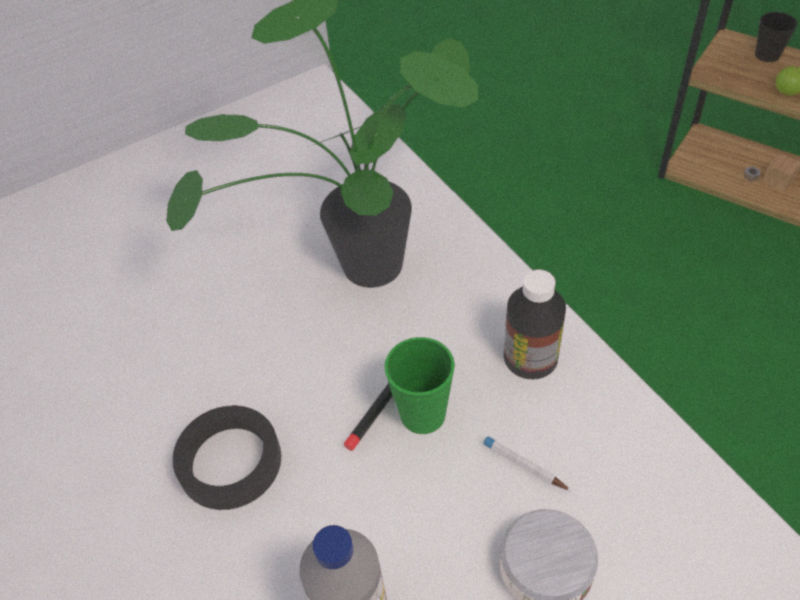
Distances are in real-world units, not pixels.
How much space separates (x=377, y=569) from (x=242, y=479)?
204mm

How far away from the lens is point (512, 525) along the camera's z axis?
74.7 centimetres

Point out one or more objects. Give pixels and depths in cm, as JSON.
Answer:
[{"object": "marker", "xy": [368, 419], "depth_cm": 85.0}]

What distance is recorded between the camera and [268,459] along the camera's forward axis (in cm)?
81.4

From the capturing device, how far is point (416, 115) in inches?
86.95

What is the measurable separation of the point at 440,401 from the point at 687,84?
1.281 meters

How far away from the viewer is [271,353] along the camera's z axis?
0.924 metres

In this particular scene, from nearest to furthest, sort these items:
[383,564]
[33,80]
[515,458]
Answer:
[383,564], [515,458], [33,80]

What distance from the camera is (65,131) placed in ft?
3.605

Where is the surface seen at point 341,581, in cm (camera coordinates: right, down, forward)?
(-4.5, 21.5, 63.2)

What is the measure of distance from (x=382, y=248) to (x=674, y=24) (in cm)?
185.2

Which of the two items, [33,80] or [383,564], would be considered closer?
[383,564]

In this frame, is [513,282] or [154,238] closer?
[513,282]

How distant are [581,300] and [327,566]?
4.142ft

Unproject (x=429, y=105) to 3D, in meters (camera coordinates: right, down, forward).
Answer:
(0.079, -0.524, 2.232)

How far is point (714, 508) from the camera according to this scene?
78.1 centimetres

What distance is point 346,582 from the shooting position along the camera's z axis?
2.079 feet

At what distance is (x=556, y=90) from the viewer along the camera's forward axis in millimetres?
2240
